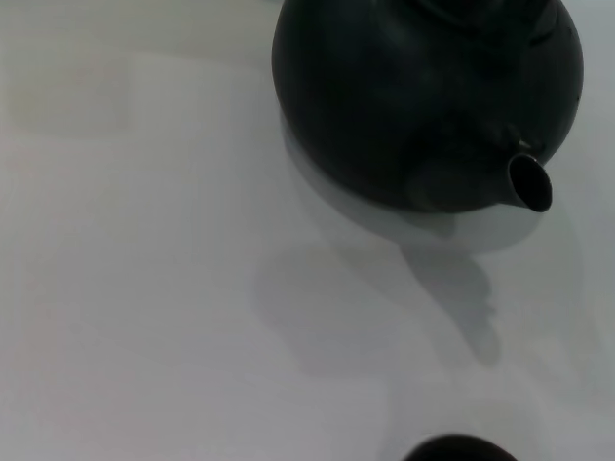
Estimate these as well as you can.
1. Find the depth of the spot at pixel (473, 362). Answer in centimeters.
23.9 centimeters.
2. Depth estimate for the spot at pixel (297, 353), please. Answer in centimeters.
22.2 centimeters.
3. Please tell me the depth of the spot at pixel (20, 73) as seen from the camera. Answer in centimeters.
26.7 centimeters.
4. Looking at this photo, what's the depth of the spot at pixel (290, 310), in centimeters?
23.1 centimeters.
5. So how far away from us is the spot at pixel (499, 51) in this picture, in centimeters?
20.9 centimeters.
6. So is the spot at pixel (217, 57) further from the camera than 20 centimeters, would you say?
Yes.
7. depth of the spot at pixel (85, 169)
Answer in centimeters.
24.6 centimeters.
